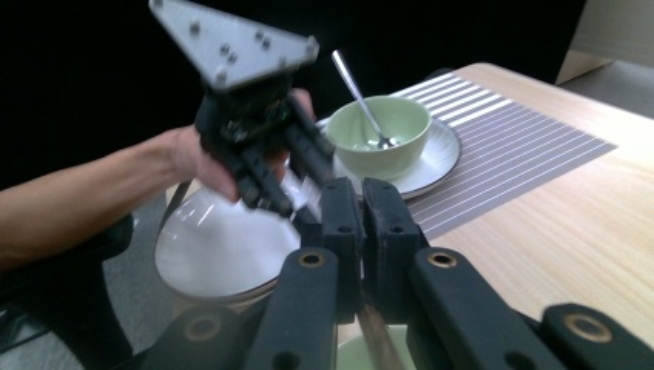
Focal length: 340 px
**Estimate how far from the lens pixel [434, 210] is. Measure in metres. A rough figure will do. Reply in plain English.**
The z-distance from the camera to pixel [434, 210] is 0.37 metres.

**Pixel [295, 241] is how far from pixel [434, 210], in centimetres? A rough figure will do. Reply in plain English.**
The actual distance between pixel [434, 210] and pixel [295, 241] is close to 15 centimetres.

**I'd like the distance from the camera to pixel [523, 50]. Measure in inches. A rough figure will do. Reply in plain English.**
Relative to the camera, pixel [523, 50] sits at a depth of 54 inches.

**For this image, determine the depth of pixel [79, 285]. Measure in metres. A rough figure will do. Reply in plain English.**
Measured from the camera, pixel [79, 285] is 0.40 metres away.

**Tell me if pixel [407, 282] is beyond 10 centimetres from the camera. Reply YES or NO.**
NO.

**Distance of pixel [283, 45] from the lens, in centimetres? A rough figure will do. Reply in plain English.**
Pixel [283, 45] lies at roughly 18 centimetres from the camera.

